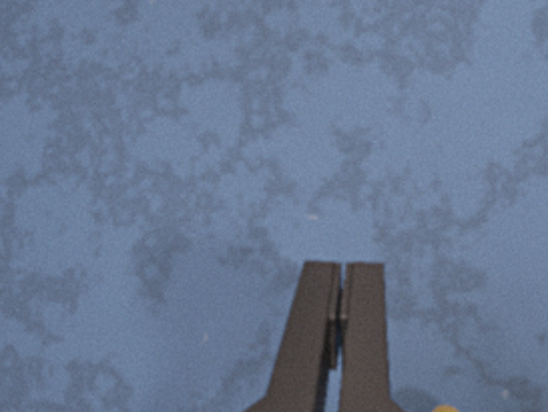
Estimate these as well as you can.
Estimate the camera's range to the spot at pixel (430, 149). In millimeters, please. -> 246 mm
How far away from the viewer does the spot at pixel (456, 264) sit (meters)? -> 0.24 m
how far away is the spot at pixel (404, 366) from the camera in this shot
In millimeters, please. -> 253 mm
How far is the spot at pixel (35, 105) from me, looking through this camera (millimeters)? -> 310 mm
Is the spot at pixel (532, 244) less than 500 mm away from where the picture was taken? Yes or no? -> Yes
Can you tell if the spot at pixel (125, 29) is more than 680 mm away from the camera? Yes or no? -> No
